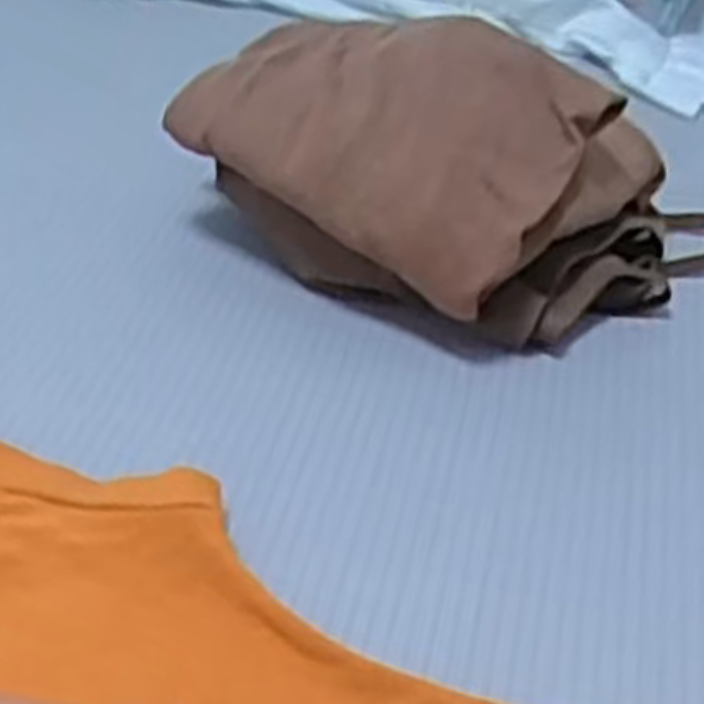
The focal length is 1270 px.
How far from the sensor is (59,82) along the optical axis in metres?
0.912

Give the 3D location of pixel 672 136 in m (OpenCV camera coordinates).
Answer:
(0.185, -0.126, 0.754)

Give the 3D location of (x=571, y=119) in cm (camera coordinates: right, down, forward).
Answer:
(9.0, -9.6, 52.9)

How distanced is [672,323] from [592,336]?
48 mm

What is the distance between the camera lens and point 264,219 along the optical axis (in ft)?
1.880

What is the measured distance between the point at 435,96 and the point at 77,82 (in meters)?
0.444

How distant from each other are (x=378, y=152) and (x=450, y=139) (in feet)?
0.098

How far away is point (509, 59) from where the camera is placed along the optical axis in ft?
1.778

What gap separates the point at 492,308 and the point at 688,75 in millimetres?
331

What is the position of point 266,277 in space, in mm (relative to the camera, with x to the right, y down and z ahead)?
(-40, -34, 588)

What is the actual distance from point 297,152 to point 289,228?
38 mm

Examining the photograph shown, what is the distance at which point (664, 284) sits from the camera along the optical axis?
0.587 meters

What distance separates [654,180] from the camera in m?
0.603

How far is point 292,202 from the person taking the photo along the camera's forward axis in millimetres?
544

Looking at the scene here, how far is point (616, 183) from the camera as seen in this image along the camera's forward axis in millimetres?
570

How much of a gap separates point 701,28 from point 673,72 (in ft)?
0.242

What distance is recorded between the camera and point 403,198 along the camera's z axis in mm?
519

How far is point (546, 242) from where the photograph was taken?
0.534 meters
